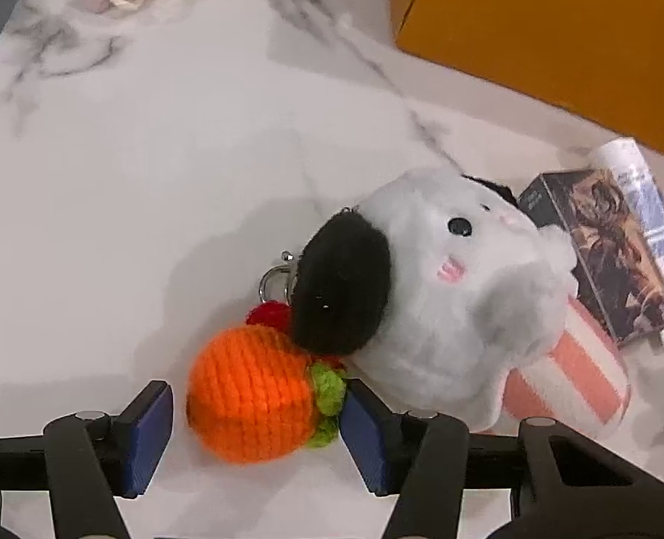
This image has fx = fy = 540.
Say the depth of the tabletop at (149, 141). Give it in cm. Number only.
21.5
Estimate how far from the lens the white plush at (438, 300) is. Give it in cm. Number only.
13.9
How much distance separates the camera from the crocheted orange at (251, 402)? Give it in cm. Number only.
12.8
I want to know how far pixel (404, 238) is from the camera. Give it in cm. Number only.
14.7
distance the crocheted orange at (251, 402) and the tabletop at (149, 141)
Give it in cm. Number only.
13.6
Is the gap between the camera and pixel (363, 435) smaller than 18 cm? (Y/N)
Y
